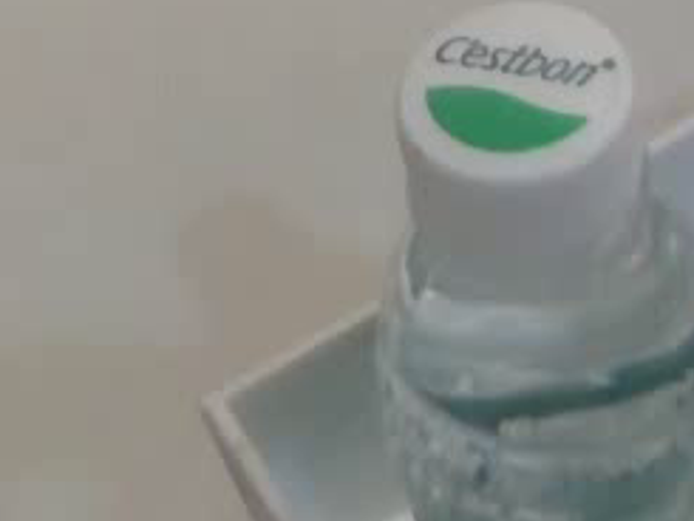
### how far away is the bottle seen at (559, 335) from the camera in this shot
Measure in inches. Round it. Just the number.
10

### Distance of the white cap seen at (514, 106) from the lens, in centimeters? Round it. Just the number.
22

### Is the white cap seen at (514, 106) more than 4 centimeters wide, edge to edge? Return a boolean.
false

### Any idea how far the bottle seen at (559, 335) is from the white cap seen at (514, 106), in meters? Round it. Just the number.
0.04

